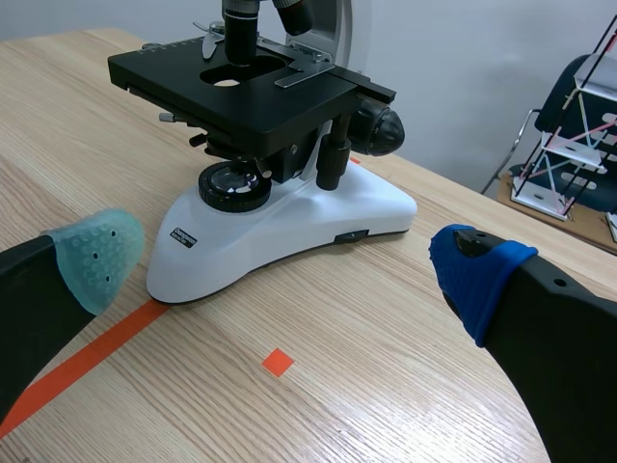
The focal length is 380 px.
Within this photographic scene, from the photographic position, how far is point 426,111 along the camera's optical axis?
127.6 cm

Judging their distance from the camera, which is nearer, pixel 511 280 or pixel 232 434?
pixel 511 280

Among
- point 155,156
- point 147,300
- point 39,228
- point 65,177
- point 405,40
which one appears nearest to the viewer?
point 147,300

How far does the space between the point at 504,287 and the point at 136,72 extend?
0.815ft

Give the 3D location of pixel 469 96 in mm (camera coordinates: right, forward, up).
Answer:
(495, 1193, 423)

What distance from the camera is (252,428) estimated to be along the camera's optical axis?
0.266 meters

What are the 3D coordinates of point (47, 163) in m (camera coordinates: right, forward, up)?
(-0.317, 0.443, 0.079)

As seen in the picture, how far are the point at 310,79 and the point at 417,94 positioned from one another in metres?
1.089

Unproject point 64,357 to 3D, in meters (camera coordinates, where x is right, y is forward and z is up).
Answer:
(-0.188, 0.280, -0.096)

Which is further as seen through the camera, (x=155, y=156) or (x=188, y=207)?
(x=155, y=156)

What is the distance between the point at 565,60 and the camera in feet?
3.392

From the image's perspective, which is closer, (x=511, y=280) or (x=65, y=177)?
(x=511, y=280)

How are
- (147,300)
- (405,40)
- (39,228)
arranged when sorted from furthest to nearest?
(405,40) > (39,228) > (147,300)

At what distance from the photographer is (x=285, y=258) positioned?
1.271 ft

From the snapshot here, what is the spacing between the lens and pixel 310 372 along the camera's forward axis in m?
0.305

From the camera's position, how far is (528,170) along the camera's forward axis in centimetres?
106.7

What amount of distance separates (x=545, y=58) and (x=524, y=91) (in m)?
0.099

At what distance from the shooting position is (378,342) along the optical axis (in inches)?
13.28

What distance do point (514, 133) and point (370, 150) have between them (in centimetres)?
104.3

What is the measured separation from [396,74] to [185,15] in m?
0.726

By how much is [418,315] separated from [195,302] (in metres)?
0.211

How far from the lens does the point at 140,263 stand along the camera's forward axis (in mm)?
355

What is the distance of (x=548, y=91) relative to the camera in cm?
109.3
